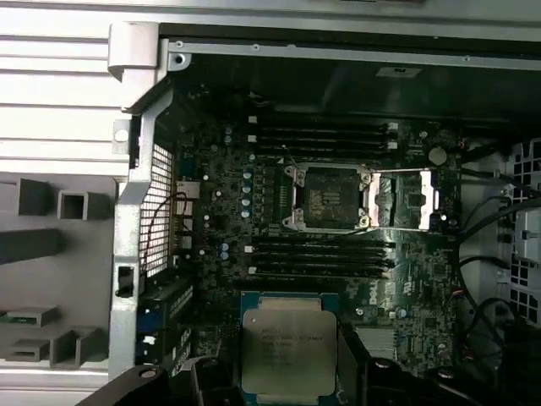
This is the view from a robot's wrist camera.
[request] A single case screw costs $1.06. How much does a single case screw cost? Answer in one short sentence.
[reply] A single case screw costs $1.06.
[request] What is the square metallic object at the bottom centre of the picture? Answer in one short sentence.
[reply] It is a computer processor.
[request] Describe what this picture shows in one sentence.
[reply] A robot's gripper holds a processor above an open computer case with an exposed circuit board and an open socket.
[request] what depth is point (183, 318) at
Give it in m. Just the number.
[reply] 0.304
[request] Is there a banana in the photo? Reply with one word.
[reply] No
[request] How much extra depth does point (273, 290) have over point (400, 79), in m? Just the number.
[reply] 0.100
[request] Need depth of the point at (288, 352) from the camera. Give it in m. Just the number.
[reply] 0.151
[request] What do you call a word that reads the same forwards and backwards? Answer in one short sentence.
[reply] It is called a palindrome.
